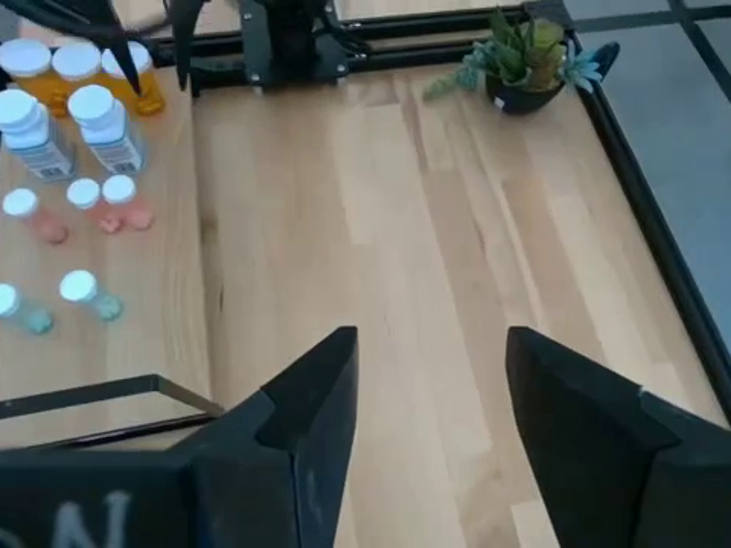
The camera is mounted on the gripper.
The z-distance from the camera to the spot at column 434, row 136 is 0.607 meters.
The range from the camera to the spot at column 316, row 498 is 0.078 meters.
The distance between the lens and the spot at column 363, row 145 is 0.597 meters.
